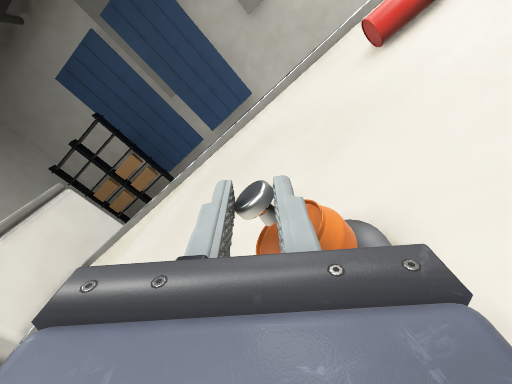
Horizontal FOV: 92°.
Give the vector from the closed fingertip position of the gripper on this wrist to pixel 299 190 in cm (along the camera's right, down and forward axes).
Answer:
(5.9, -0.1, 16.0)

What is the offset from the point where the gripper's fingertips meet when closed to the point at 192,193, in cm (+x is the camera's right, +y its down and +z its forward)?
(-19.1, 0.5, 57.9)

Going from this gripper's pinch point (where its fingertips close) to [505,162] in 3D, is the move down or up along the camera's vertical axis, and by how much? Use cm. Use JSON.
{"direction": "up", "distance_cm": 1.9}

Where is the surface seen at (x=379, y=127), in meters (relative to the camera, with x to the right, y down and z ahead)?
(0.149, -0.078, 0.296)

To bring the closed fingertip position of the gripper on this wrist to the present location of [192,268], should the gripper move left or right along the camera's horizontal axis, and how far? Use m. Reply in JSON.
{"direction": "left", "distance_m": 0.018}

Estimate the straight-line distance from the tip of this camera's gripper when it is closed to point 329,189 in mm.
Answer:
144

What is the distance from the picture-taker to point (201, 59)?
5658 mm

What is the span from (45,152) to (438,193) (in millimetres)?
8890

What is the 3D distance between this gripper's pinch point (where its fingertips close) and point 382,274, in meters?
0.106

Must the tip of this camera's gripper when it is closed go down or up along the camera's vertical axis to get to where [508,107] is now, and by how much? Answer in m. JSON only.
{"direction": "up", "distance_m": 0.065}

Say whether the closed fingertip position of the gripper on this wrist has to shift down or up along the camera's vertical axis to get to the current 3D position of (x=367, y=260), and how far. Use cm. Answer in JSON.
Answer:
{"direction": "down", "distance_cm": 2.1}

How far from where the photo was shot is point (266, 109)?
32.83 inches

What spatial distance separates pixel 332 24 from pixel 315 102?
637.3 cm

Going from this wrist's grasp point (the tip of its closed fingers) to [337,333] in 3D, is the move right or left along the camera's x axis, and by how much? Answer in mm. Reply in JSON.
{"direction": "right", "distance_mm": 19}

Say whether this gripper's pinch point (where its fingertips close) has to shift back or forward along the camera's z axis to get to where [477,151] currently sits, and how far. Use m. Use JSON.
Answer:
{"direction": "forward", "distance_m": 0.021}

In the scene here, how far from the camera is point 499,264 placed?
0.131 meters

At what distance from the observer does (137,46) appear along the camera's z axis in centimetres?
549.3

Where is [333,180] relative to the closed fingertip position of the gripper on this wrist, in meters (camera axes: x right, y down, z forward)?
(0.092, -0.013, 0.123)

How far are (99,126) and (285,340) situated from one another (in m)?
7.807

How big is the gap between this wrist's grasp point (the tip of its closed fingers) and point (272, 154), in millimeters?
336
